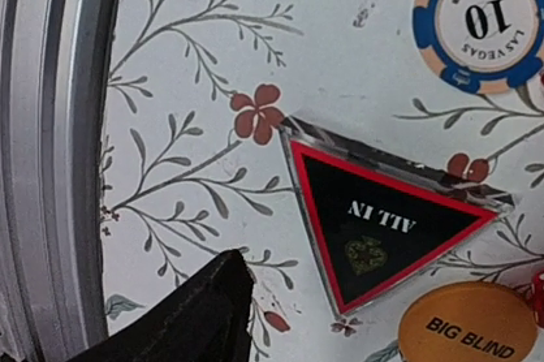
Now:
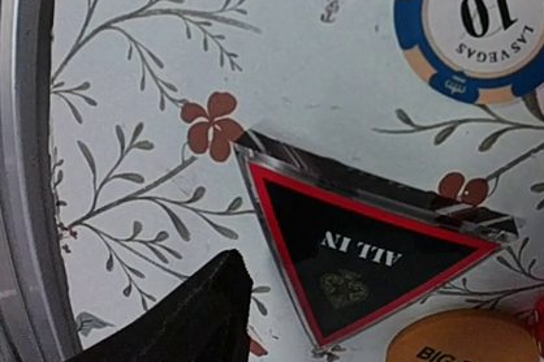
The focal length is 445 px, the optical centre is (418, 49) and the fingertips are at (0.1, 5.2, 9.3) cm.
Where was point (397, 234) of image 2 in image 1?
[412, 203]
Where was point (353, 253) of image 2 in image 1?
[375, 220]
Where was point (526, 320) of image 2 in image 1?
[524, 294]
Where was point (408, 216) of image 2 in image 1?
[421, 187]
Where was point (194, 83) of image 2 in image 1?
[244, 77]
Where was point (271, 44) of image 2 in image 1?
[311, 45]
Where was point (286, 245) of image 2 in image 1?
[318, 216]
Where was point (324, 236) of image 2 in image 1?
[351, 205]
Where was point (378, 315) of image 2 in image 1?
[393, 281]
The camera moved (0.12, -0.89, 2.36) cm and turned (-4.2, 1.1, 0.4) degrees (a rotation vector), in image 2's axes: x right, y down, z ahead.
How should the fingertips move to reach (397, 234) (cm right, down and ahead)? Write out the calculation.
Match in image 1: (412, 203)
Lens distortion: large, but it mostly cancels out here
Corrected for the turn = (412, 203) rotated by (4.2, -1.1, -0.4) degrees = (405, 167)
Disparity in y = 167 - 234 = -67 px
Pixels from centre = 167 - 49 = 118 px
Depth = (focal length · move down - pixels from centre · move ahead) / disparity = (445 · (-0.89) - 118 · 2.36) / (-67) = (-396.05 - 278.48) / (-67) = -674.53 / (-67) = 10.1 cm
Right of the camera ≈ -0.5 cm
Down from the camera ≈ 4.5 cm
From the fingertips = (right, down, depth) - fingertips = (-0.5, 4.5, 10.1) - (0.1, 5.2, 9.3) = (-0.6, -0.7, 0.8) cm
Between the fingers? maybe
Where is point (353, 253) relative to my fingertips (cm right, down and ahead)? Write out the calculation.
Match in image 1: (375, 220)
Lens distortion: large, but it mostly cancels out here
Corrected for the turn = (375, 220) rotated by (4.2, -1.1, -0.4) degrees = (369, 184)
Disparity in y = 184 - 253 = -69 px
Pixels from centre = 184 - 49 = 135 px
Depth = (focal length · move down - pixels from centre · move ahead) / disparity = (445 · (-0.89) - 135 · 2.36) / (-69) = (-396.05 - 318.6) / (-69) = -714.65 / (-69) = 10.4 cm
Right of the camera ≈ -1.6 cm
Down from the camera ≈ 5.2 cm
From the fingertips = (right, down, depth) - fingertips = (-1.6, 5.2, 10.4) - (0.1, 5.2, 9.3) = (-1.7, 0.0, 1.1) cm
Between the fingers? maybe
